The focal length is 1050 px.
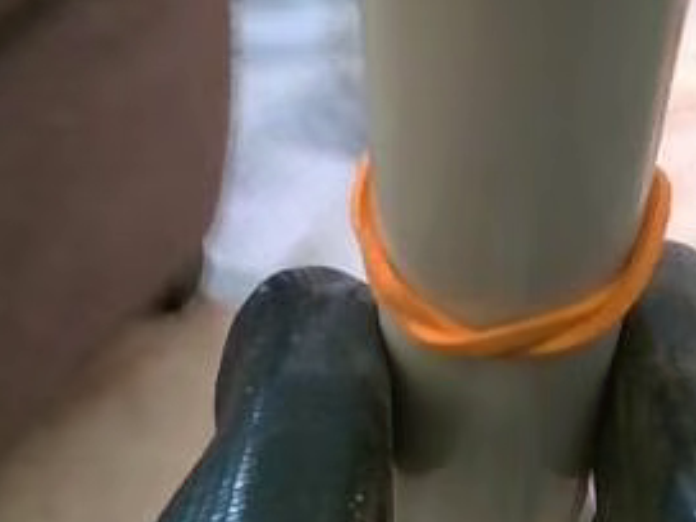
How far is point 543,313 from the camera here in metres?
0.07

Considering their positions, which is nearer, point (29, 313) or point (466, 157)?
point (466, 157)

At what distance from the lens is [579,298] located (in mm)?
75

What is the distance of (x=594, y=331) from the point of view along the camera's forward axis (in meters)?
0.08

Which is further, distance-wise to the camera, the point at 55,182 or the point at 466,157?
the point at 55,182

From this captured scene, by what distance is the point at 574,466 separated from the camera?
93mm

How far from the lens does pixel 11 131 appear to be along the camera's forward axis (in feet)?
2.69

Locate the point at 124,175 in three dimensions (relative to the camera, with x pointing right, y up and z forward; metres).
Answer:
(-0.196, 0.076, 0.936)

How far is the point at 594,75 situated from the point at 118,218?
91.0cm

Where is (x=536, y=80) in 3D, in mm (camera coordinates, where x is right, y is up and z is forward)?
(12, 11, 65)

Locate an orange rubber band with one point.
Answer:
[490, 339]

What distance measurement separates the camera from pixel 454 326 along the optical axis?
77 millimetres

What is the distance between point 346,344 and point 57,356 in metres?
0.89

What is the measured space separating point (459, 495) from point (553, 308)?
2.6 centimetres

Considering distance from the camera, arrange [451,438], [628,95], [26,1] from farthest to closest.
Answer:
[26,1], [451,438], [628,95]

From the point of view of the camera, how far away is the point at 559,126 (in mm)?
66

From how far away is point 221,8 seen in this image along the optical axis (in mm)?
1000
